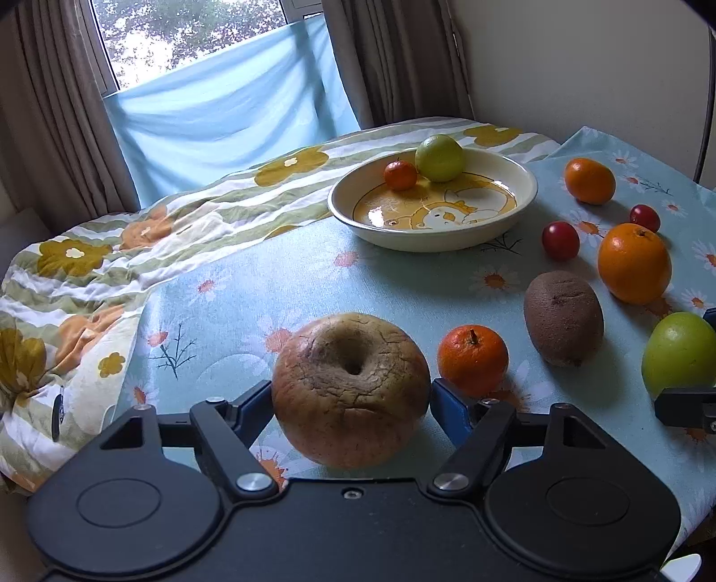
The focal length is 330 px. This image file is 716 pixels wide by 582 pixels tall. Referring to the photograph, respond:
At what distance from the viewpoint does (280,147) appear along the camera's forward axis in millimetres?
1427

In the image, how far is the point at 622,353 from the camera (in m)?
0.15

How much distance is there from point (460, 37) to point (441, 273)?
4.828 ft

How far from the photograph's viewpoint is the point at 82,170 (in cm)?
101.5

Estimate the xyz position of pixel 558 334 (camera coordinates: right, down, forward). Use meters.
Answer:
(0.105, 0.013, 0.147)

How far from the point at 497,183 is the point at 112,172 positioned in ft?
5.22

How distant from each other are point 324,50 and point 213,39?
0.53m

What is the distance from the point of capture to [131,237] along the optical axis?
1010mm

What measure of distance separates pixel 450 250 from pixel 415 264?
3.1 centimetres

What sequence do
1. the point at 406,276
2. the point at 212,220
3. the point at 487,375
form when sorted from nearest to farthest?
the point at 487,375, the point at 406,276, the point at 212,220

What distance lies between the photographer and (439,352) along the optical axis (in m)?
0.17

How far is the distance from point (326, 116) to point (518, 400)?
1612mm

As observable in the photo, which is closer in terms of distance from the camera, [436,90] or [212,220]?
[212,220]

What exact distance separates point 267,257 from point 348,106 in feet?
4.59

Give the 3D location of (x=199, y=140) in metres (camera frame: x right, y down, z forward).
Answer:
(-0.716, -0.793, 1.295)

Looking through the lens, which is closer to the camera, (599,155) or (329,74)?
(599,155)

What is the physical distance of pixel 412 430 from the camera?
0.12m

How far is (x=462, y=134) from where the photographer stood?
100.0 centimetres

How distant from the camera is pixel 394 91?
1265 mm

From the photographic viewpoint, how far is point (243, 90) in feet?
4.01

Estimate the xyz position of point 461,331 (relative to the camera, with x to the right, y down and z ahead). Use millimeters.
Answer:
(56, 11, 166)

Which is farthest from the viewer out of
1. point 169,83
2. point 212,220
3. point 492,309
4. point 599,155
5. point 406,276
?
point 169,83

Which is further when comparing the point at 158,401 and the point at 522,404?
the point at 158,401
